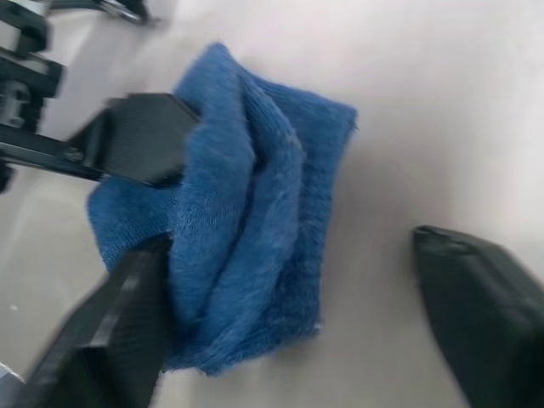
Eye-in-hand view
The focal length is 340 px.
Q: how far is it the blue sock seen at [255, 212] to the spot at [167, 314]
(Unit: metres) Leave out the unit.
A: 0.031
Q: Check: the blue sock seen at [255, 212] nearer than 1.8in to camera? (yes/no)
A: no
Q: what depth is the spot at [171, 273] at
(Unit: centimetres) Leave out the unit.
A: 7.7
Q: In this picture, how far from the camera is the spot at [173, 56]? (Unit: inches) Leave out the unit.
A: 6.3
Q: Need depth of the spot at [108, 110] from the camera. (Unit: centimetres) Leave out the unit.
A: 12.3
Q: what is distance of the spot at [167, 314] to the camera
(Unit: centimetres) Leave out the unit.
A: 7.8
